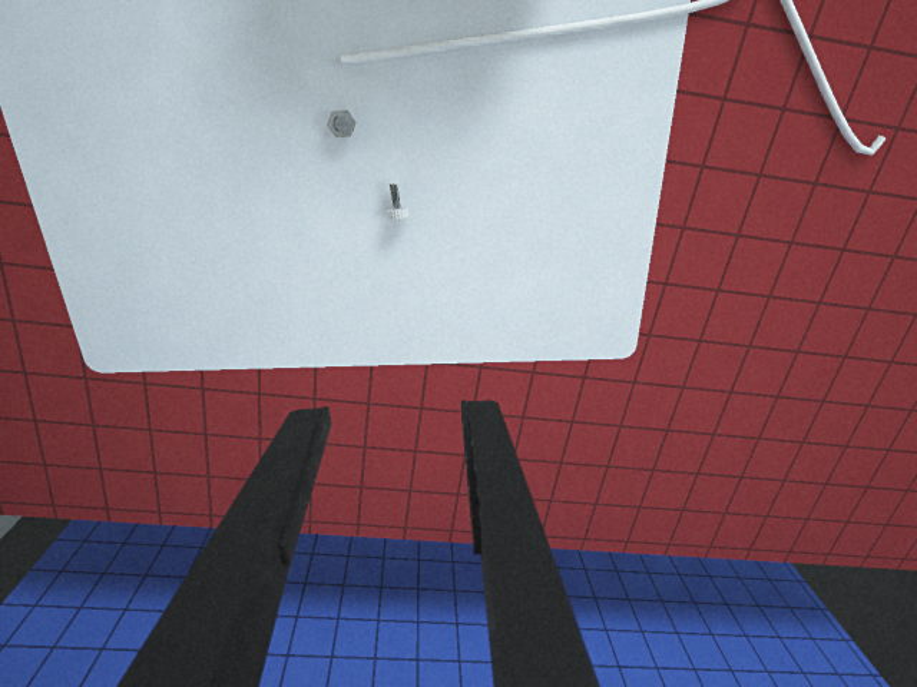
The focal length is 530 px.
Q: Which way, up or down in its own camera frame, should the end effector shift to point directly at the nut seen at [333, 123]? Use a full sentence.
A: To be aimed dead at the nut seen at [333, 123], I should move in my camera view up.
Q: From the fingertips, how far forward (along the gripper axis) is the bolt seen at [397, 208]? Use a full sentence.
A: Along the gripper's pointing direction, the bolt seen at [397, 208] lies ahead of the fingertips by 28.4 cm.
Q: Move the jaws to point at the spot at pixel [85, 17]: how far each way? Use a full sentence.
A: The horizontal and vertical correction to target the spot at pixel [85, 17] is 20.0 cm left and 9.6 cm up.
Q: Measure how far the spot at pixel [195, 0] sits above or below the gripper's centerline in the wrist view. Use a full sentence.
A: In the gripper's frame, the spot at pixel [195, 0] sits relative to its pointing line, up or down, at 10.6 cm up.
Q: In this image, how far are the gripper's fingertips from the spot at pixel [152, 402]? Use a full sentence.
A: The straight-line distance between the gripper tips and the spot at pixel [152, 402] is 40.3 cm.
